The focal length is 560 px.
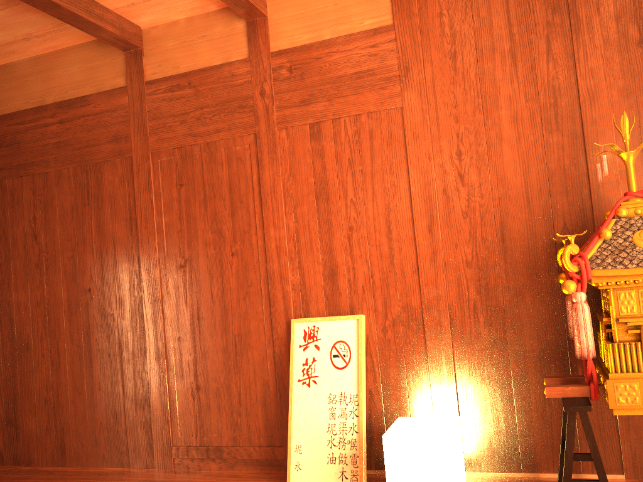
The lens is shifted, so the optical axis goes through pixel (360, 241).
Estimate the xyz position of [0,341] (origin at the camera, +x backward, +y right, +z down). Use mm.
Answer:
(-3506, -2274, 633)

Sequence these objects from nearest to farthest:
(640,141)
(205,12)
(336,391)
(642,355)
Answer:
(642,355), (640,141), (336,391), (205,12)

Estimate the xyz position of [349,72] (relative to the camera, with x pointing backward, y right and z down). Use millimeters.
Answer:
(-2827, -56, -859)

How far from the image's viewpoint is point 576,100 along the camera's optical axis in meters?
2.50

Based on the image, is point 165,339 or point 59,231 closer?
point 165,339

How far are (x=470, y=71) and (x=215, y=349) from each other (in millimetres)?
1969

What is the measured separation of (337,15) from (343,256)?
4.08 ft

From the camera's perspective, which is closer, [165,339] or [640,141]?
[640,141]

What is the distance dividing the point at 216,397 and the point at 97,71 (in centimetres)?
205

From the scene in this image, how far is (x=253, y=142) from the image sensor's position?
2995mm

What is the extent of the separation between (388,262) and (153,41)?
6.22 feet

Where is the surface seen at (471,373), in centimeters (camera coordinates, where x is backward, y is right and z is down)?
(-261, 52, 62)

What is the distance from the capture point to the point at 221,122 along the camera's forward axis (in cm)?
305

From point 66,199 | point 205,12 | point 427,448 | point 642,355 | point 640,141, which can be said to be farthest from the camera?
point 66,199

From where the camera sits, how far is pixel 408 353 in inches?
106

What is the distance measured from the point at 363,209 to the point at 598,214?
109cm

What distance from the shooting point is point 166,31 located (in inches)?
125

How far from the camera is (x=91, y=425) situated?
10.7 feet

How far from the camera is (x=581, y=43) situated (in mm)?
2491

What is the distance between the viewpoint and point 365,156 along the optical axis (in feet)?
9.18

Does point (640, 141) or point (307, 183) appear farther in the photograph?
point (307, 183)

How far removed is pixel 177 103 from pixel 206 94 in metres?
0.19

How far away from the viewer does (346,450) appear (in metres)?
2.59
